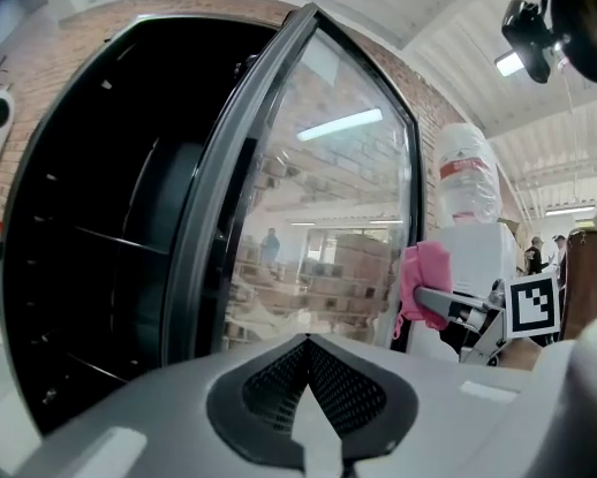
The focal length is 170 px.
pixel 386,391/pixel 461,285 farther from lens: Pixel 461,285
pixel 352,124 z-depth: 24.2 centimetres
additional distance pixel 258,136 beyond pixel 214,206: 2.6 centimetres
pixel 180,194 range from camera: 41.6 centimetres
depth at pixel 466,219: 43.4 centimetres
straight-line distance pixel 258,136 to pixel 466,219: 66.0 centimetres
